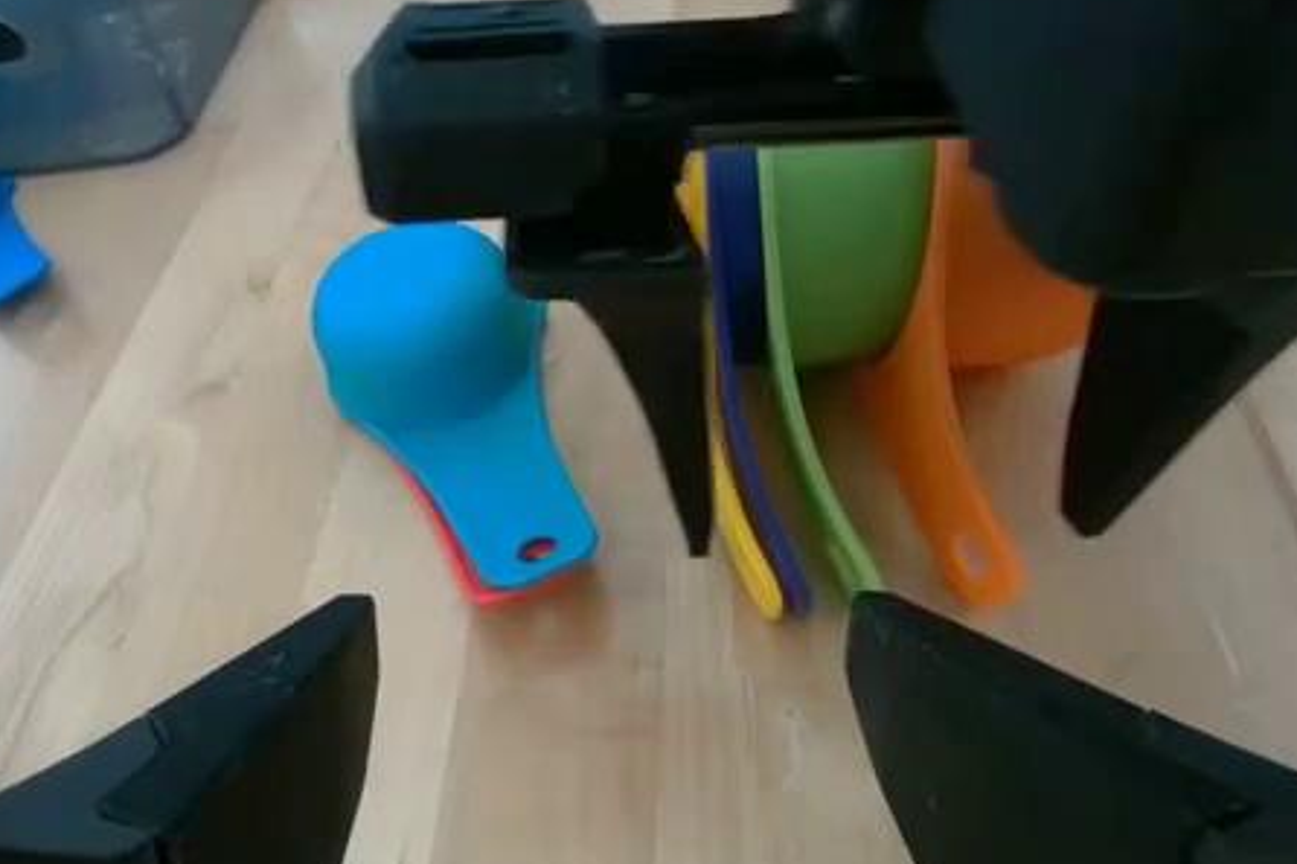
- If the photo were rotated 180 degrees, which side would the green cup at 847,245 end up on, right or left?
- Left.
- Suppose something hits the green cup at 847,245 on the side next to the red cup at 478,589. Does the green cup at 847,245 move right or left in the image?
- Right.
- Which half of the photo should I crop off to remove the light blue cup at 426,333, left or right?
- Left.
